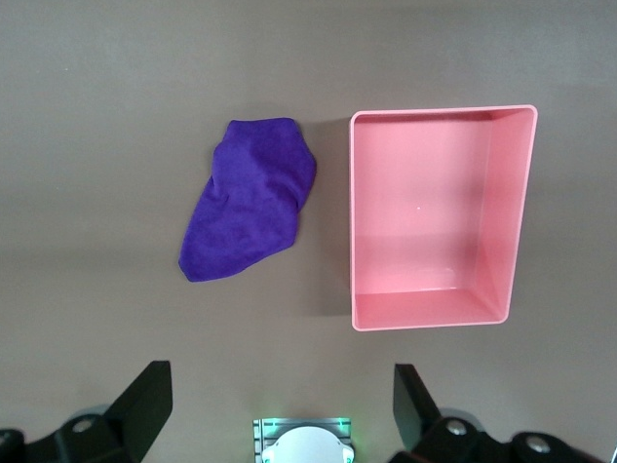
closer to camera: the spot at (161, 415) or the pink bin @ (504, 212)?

the spot at (161, 415)

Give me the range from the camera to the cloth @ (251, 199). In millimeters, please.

599 millimeters

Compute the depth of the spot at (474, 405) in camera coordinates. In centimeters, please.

75.2 centimeters

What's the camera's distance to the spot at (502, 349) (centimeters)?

71.0 centimeters

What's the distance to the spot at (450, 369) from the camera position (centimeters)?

72.4 centimeters

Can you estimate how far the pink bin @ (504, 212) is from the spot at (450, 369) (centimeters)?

34.1 centimeters

